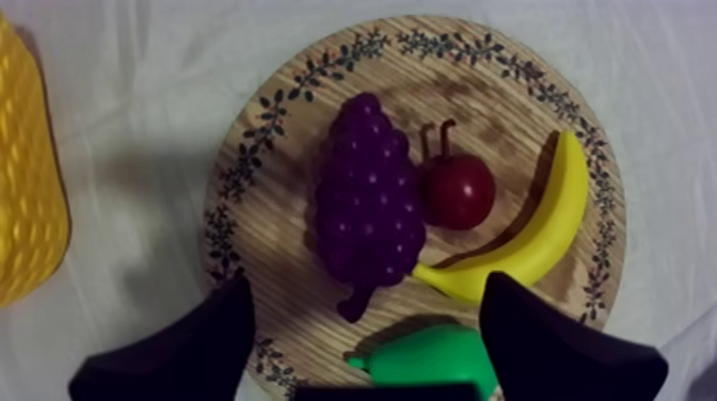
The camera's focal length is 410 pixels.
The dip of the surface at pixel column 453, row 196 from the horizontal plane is 27°.
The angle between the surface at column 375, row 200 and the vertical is 84°.
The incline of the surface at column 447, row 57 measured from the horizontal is 9°.
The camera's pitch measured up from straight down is 6°.
